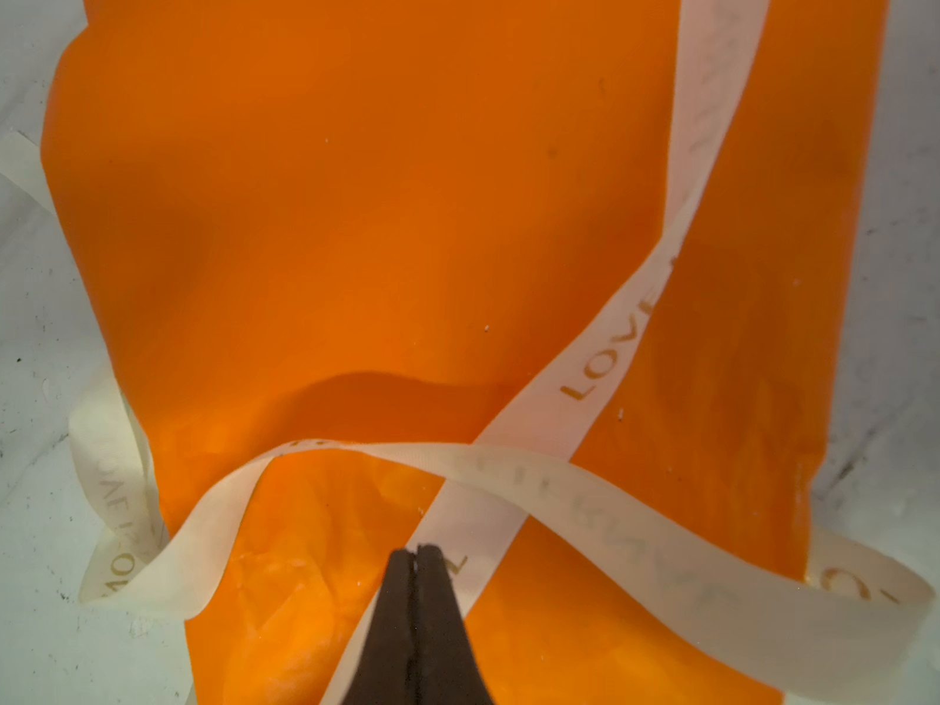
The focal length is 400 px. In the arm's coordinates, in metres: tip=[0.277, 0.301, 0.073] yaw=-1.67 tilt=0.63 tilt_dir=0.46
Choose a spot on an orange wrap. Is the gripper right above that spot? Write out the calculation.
Orange wrap: pixel (358, 192)
Where the gripper would land: (441, 523)
Error right in the picture ≈ -0.025 m
Error up in the picture ≈ 0.096 m
Picture right, in the arm's axes = (cos(yaw), sin(yaw)) = (cos(-1.67), sin(-1.67)) = (-0.099, -0.995)
Picture up, in the arm's axes = (-sin(yaw), cos(yaw)) = (0.995, -0.099)
Move = error right × picture right + error up × picture up = -0.025 × (-0.099, -0.995) + 0.096 × (0.995, -0.099) = (0.098, 0.015) m
New position = tip + move = (0.277, 0.301) + (0.098, 0.015) = (0.375, 0.316) m
Distance to move = √(0.098² + 0.015²) = 0.099 m
Lined up (within 0.02 m)? 0.099 ≥ 0.02, so no
